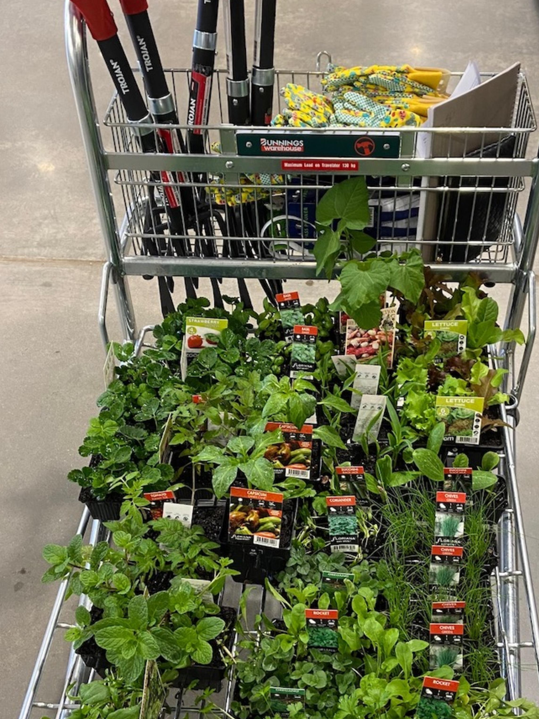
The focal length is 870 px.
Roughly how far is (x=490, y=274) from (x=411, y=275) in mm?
261

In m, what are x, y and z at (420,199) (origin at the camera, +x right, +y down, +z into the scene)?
(0.32, -0.34, 1.87)

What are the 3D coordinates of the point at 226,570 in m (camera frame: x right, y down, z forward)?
(-0.08, 0.39, 1.59)

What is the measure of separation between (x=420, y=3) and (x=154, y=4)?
59.1 inches

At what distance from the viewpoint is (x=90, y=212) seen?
385 cm

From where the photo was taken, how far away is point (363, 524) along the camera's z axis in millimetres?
1736

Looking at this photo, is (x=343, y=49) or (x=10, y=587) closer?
(x=10, y=587)

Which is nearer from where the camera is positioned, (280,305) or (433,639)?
(433,639)

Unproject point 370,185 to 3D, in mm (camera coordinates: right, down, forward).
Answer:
(216, -367, 1882)

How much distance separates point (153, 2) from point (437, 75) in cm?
345

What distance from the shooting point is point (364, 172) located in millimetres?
1710

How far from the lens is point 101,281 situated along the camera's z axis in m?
2.33

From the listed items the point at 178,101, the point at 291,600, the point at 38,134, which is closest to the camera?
the point at 291,600

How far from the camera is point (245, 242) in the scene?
6.40ft

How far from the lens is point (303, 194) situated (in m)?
1.88

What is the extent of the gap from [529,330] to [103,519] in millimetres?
989

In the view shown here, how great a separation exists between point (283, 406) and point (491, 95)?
734 mm

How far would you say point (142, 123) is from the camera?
1.73 m

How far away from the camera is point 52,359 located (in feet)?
10.5

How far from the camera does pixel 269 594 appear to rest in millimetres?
2081

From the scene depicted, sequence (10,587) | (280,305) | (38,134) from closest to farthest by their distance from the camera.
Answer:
(280,305)
(10,587)
(38,134)

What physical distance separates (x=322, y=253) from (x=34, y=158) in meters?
2.75
